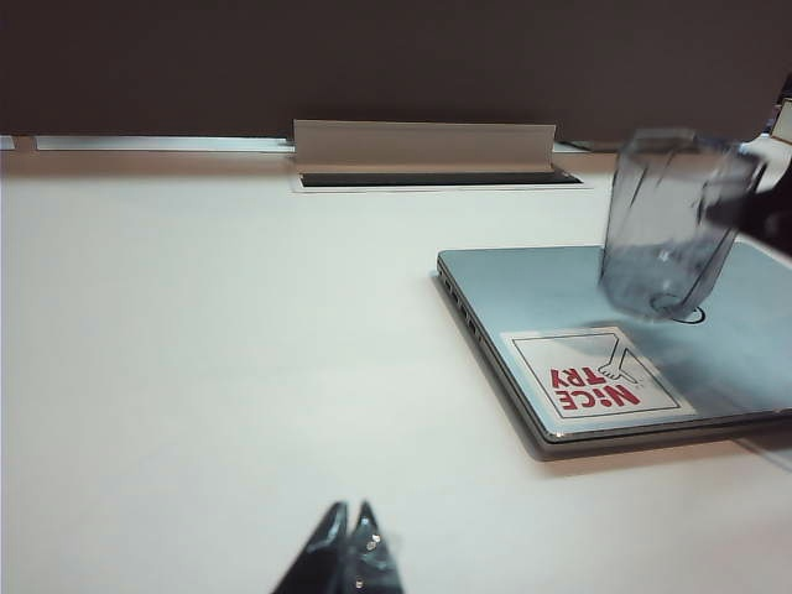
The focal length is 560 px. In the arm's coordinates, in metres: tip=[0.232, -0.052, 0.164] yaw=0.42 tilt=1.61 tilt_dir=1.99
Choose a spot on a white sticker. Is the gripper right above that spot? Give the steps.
White sticker: pixel (593, 375)
Going straight down, the gripper lands: below the picture
Gap right in the picture ≈ 0.131 m
Gap up in the picture ≈ 0.230 m
Picture right, in the arm's axes = (cos(yaw), sin(yaw)) = (cos(0.42), sin(0.42)) = (0.913, 0.408)
Picture up, in the arm's axes = (-sin(yaw), cos(yaw)) = (-0.408, 0.913)
Move = gap right · picture right + gap up · picture up = 0.131 · (0.913, 0.408) + 0.230 · (-0.408, 0.913) = (0.026, 0.263) m
New position = tip + move = (0.232, -0.052) + (0.026, 0.263) = (0.258, 0.211) m
Distance to move = √(0.026² + 0.263²) = 0.264 m
Lined up (within 0.02 m)? 0.264 ≥ 0.02, so no
